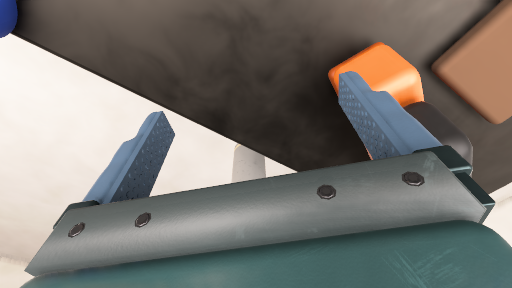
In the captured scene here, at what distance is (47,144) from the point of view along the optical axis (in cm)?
140.7

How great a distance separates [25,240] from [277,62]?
2864 mm

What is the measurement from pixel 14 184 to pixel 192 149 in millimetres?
1303

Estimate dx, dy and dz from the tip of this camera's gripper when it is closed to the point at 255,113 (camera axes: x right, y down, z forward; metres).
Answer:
(0.003, -0.017, 0.165)

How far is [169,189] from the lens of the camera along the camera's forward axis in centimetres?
167.2

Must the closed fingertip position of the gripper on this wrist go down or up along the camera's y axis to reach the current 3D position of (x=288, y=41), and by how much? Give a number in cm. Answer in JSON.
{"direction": "up", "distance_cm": 8.9}

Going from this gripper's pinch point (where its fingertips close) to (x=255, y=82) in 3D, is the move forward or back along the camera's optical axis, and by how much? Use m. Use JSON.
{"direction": "forward", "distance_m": 0.137}

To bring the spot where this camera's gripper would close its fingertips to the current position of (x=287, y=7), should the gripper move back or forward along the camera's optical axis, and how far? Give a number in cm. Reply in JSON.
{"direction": "forward", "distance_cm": 8.8}

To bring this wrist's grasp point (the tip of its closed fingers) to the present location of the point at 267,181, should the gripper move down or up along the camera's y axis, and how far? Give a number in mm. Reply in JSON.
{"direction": "down", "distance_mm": 35}

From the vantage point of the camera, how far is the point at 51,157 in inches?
57.90

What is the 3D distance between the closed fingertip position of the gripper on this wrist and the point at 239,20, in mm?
142

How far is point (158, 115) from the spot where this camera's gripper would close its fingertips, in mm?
58

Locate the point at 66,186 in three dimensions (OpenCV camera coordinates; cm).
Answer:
(-131.9, 29.6, 163.6)

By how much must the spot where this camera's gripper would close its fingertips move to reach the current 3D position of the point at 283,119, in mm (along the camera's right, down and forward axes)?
(41, -9, 171)

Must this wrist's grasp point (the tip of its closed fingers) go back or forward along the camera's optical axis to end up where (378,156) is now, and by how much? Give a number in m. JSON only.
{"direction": "back", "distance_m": 0.050}

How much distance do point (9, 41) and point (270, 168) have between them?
144.0cm

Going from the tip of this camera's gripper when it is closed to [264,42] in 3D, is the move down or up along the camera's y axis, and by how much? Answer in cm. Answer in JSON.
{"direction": "up", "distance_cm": 8.8}

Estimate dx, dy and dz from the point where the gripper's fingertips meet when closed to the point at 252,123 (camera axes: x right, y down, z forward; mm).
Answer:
(-1, -4, 174)

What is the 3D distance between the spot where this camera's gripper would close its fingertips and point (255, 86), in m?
0.148

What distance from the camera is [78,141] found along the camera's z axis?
1.397 meters
